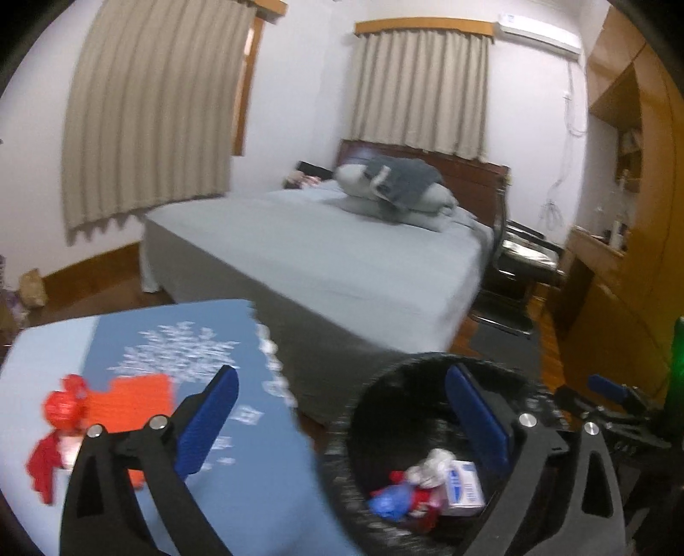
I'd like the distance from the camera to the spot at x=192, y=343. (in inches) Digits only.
14.1
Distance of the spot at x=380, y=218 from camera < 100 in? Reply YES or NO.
YES
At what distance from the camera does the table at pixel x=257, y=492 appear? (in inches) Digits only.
7.5
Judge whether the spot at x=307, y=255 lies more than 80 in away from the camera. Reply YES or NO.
NO
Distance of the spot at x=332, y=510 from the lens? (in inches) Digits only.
7.3
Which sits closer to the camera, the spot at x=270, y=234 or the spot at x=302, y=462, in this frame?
spot at x=302, y=462
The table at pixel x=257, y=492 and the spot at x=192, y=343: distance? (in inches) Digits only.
10.0
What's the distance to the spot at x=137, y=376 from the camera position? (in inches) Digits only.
10.7
